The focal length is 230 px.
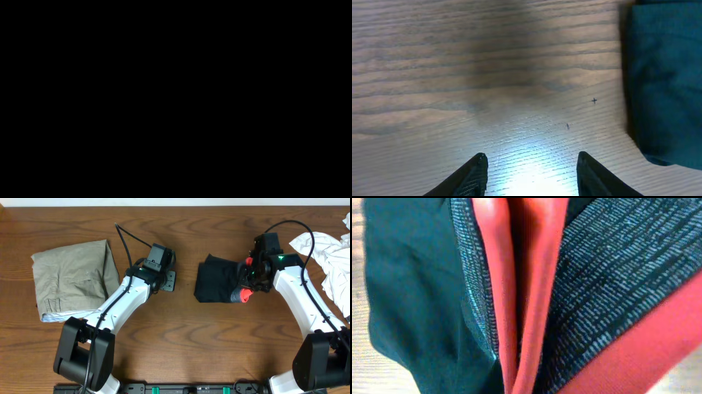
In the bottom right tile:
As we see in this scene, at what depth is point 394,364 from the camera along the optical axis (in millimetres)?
269

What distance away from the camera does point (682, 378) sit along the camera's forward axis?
19.1 cm

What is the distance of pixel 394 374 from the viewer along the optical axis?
27.3 centimetres

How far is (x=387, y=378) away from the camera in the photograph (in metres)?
0.279

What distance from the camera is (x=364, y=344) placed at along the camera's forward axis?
27.2 centimetres
